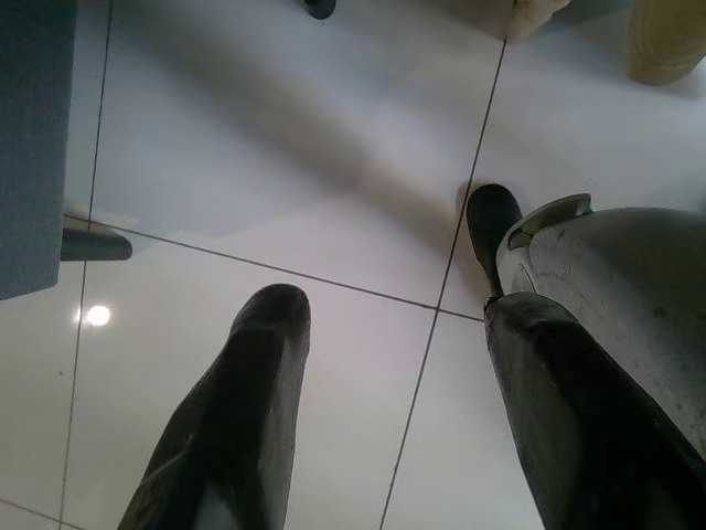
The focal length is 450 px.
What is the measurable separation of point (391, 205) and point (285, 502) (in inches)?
22.59

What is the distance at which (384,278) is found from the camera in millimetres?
652

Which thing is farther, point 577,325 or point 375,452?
point 375,452

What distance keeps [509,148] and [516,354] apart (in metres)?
0.573

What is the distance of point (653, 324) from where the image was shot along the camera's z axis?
0.131 meters

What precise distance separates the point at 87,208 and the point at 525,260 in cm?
70.3

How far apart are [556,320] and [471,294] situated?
0.572m

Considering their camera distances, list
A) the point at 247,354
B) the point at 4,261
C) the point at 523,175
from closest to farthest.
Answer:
1. the point at 247,354
2. the point at 4,261
3. the point at 523,175

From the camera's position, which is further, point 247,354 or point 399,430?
point 399,430

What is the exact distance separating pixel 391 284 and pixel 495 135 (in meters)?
0.249

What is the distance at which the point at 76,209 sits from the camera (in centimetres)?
73.5

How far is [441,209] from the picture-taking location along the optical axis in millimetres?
621

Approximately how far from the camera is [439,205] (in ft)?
2.036

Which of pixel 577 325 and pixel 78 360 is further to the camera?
pixel 78 360

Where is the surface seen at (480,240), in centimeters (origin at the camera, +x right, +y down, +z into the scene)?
(15.9, -3.0, 57.7)

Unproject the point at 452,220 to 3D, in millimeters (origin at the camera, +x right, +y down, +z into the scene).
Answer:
(132, -60, 621)

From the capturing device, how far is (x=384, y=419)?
2.284ft

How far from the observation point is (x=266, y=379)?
6.7 centimetres

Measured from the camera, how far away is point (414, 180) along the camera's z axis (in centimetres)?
62.2

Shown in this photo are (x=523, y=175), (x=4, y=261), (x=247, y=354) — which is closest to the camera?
(x=247, y=354)

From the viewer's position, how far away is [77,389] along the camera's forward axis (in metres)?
0.802

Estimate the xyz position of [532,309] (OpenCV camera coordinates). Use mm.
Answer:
(34, 9, 87)

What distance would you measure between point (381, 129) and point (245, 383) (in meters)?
0.588
